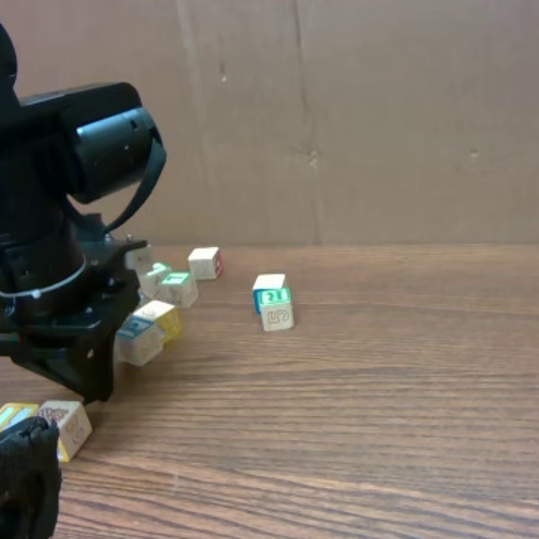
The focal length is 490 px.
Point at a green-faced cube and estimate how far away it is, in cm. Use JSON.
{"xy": [277, 313], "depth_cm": 47.2}
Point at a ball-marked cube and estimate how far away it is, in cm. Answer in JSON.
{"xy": [63, 412], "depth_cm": 34.8}
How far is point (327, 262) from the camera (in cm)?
60.2
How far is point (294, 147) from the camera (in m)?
0.61
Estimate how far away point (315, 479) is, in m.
0.31
